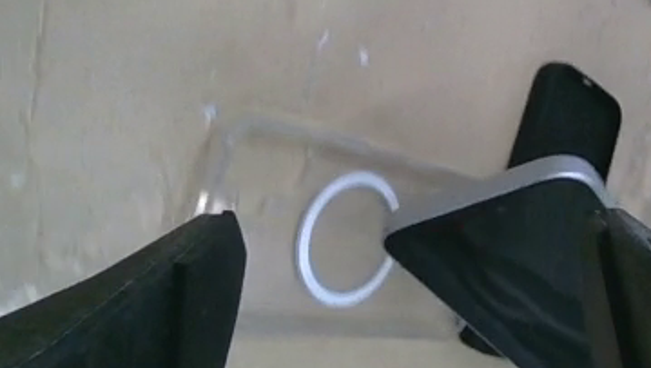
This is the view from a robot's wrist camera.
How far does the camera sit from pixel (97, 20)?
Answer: 25.0 centimetres
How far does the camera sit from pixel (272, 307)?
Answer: 31.1 centimetres
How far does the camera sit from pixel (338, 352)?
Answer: 33.5 centimetres
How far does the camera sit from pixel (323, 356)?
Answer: 33.1 centimetres
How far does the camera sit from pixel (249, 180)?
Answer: 29.4 centimetres
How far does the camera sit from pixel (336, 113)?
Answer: 31.2 centimetres
